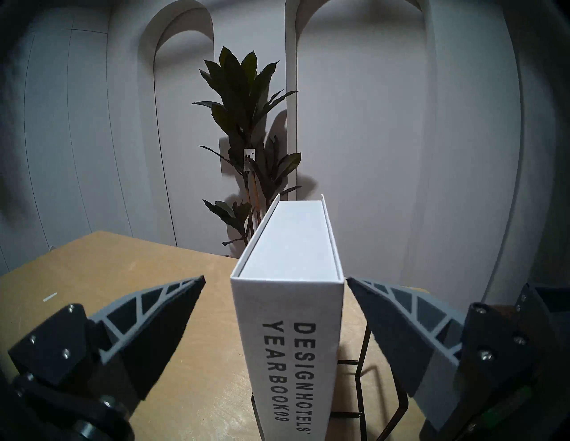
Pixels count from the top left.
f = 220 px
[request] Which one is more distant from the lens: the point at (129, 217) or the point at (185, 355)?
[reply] the point at (129, 217)
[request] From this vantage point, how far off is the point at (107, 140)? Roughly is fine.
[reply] about 1.75 metres
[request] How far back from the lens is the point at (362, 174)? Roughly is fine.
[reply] about 1.36 metres
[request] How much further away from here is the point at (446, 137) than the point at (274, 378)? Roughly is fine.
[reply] about 0.87 metres
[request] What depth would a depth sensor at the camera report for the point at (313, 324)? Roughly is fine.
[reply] about 0.09 metres
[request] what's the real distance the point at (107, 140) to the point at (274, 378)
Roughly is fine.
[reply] about 2.42 metres
